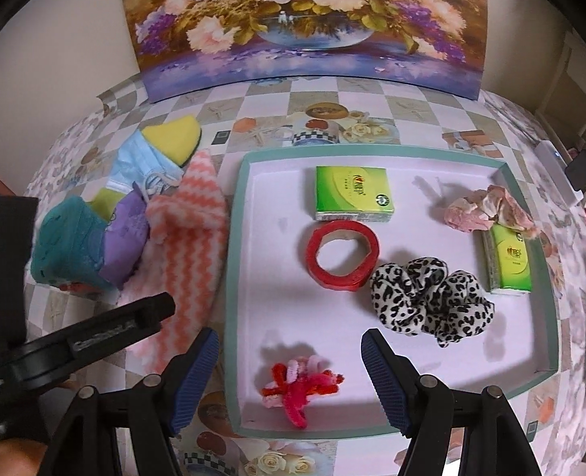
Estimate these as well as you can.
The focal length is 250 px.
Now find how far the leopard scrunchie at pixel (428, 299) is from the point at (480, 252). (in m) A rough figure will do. Approximately 0.09 meters.
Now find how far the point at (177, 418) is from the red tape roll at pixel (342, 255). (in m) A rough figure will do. Approximately 0.16 meters.
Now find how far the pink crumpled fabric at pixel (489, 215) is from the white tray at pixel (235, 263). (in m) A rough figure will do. Approximately 0.22 meters.
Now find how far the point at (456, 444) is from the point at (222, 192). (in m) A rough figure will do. Approximately 0.32 meters.
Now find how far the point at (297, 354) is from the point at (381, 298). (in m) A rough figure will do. Approximately 0.07 meters.
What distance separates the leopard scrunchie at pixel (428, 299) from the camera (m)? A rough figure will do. Estimated at 0.15 meters.
